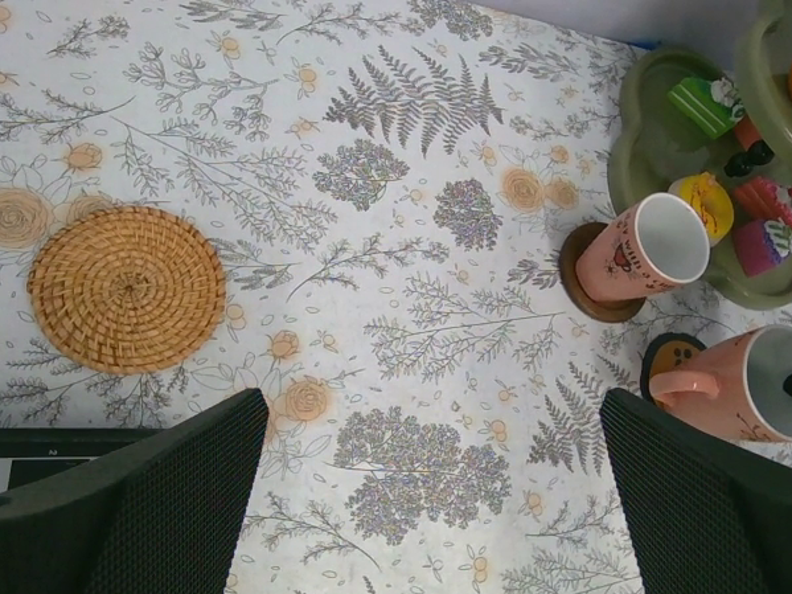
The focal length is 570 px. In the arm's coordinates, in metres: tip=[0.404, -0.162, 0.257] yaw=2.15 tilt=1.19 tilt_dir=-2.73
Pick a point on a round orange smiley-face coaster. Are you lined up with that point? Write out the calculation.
Round orange smiley-face coaster: pixel (673, 347)
Where the gripper would land if it went straight down: (296, 451)
Offset right in the image ≈ 0.320 m
Offset up in the image ≈ 0.097 m
Image right, in the arm's axes = (cos(yaw), sin(yaw)) = (cos(2.15), sin(2.15)) = (-0.547, 0.837)
Image up, in the arm's axes = (-sin(yaw), cos(yaw)) = (-0.837, -0.547)
Move = offset right · image right + offset up · image up = 0.320 · (-0.547, 0.837) + 0.097 · (-0.837, -0.547) = (-0.256, 0.215) m
Target = tip + move = (0.404, -0.162) + (-0.256, 0.215) = (0.148, 0.053) m
Length of the move = √((-0.256)² + 0.215²) = 0.334 m
Lined up (within 0.02 m)? 0.334 ≥ 0.02, so no
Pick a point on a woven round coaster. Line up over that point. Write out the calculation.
Woven round coaster: pixel (127, 270)
Where the gripper would land if it went straight down: (296, 451)
Offset right in the image ≈ -0.111 m
Offset up in the image ≈ 0.106 m
Image right, in the arm's axes = (cos(yaw), sin(yaw)) = (cos(2.15), sin(2.15)) = (-0.547, 0.837)
Image up, in the arm's axes = (-sin(yaw), cos(yaw)) = (-0.837, -0.547)
Move = offset right · image right + offset up · image up = -0.111 · (-0.547, 0.837) + 0.106 · (-0.837, -0.547) = (-0.028, -0.151) m
Target = tip + move = (0.404, -0.162) + (-0.028, -0.151) = (0.376, -0.313) m
Length of the move = √((-0.028)² + (-0.151)²) = 0.154 m
Already lined up (within 0.02 m)? 0.154 ≥ 0.02, so no
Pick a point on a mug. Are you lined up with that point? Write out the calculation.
Mug: pixel (723, 393)
Where the gripper would land if it went straight down: (296, 451)
Offset right in the image ≈ 0.278 m
Offset up in the image ≈ 0.041 m
Image right, in the arm's axes = (cos(yaw), sin(yaw)) = (cos(2.15), sin(2.15)) = (-0.547, 0.837)
Image up, in the arm's axes = (-sin(yaw), cos(yaw)) = (-0.837, -0.547)
Move = offset right · image right + offset up · image up = 0.278 · (-0.547, 0.837) + 0.041 · (-0.837, -0.547) = (-0.186, 0.210) m
Target = tip + move = (0.404, -0.162) + (-0.186, 0.210) = (0.218, 0.048) m
Length of the move = √((-0.186)² + 0.210²) = 0.281 m
Lined up (within 0.02 m)? 0.281 ≥ 0.02, so no
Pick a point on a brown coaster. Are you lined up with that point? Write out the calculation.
Brown coaster: pixel (607, 311)
Where the gripper would land if it went straight down: (296, 451)
Offset right in the image ≈ 0.246 m
Offset up in the image ≈ 0.120 m
Image right, in the arm's axes = (cos(yaw), sin(yaw)) = (cos(2.15), sin(2.15)) = (-0.547, 0.837)
Image up, in the arm's axes = (-sin(yaw), cos(yaw)) = (-0.837, -0.547)
Move = offset right · image right + offset up · image up = 0.246 · (-0.547, 0.837) + 0.120 · (-0.837, -0.547) = (-0.235, 0.140) m
Target = tip + move = (0.404, -0.162) + (-0.235, 0.140) = (0.169, -0.022) m
Length of the move = √((-0.235)² + 0.140²) = 0.274 m
Lined up (within 0.02 m)? 0.274 ≥ 0.02, so no
